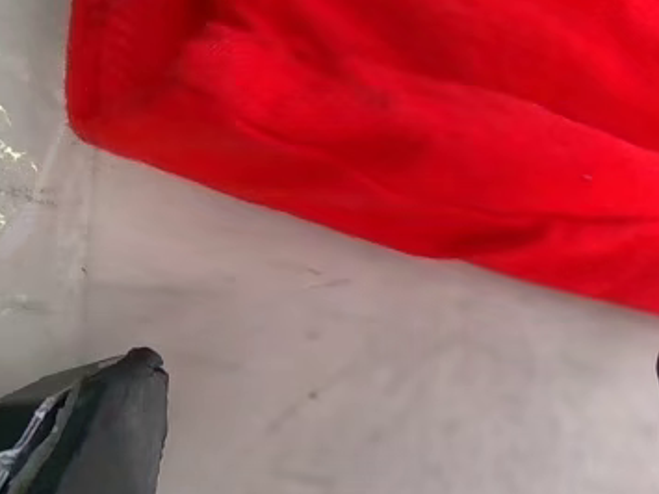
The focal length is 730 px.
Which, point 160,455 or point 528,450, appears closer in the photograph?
point 160,455

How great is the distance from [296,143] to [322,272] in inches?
1.08

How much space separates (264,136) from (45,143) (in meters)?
0.036

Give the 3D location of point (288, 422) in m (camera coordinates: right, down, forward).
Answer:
(-0.007, 0.029, 0.117)

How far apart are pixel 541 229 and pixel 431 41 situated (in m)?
0.037

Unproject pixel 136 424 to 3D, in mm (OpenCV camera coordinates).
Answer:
(-23, 21, 86)

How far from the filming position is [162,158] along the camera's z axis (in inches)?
4.31

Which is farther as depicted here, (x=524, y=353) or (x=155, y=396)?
(x=524, y=353)

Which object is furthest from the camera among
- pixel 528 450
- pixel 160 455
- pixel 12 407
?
pixel 528 450

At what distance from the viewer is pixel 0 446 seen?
0.227 ft

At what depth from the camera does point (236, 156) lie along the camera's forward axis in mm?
108

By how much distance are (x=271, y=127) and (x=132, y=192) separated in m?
0.028

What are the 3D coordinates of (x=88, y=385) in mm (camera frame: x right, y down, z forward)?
(-27, 15, 80)

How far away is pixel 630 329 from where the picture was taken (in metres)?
0.144

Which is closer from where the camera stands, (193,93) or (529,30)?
(193,93)

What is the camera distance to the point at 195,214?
11.9 centimetres

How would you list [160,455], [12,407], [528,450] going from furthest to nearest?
[528,450] → [160,455] → [12,407]

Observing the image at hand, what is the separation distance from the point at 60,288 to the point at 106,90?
30 mm

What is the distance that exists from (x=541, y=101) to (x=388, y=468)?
72mm

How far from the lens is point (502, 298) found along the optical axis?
0.447 ft

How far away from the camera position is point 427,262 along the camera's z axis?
0.132 meters

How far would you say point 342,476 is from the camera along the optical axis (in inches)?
4.65

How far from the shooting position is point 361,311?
12.6 centimetres
